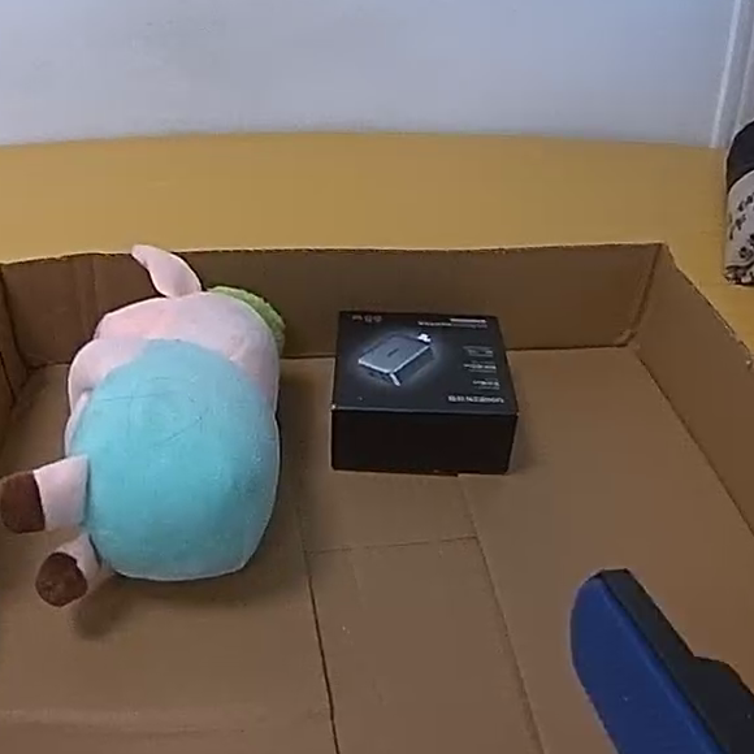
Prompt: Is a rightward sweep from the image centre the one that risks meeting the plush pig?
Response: No.

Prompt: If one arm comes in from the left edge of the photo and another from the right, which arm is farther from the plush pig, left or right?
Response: Right.

